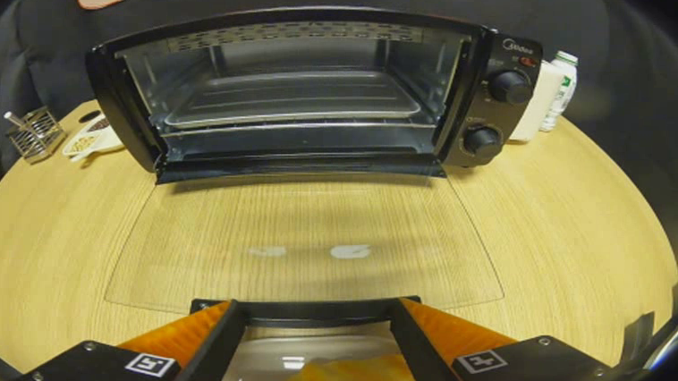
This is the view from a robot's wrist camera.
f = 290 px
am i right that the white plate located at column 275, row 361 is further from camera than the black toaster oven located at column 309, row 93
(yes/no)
no

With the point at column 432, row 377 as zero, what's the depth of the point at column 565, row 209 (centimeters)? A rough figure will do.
19 cm

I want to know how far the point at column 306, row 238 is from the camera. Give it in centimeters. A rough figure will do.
23 cm

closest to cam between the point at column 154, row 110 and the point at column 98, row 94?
the point at column 98, row 94

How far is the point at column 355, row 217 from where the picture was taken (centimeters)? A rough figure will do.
25 cm

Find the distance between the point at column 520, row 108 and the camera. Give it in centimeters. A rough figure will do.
21 cm

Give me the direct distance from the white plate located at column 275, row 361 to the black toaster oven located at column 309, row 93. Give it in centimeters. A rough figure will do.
28 cm

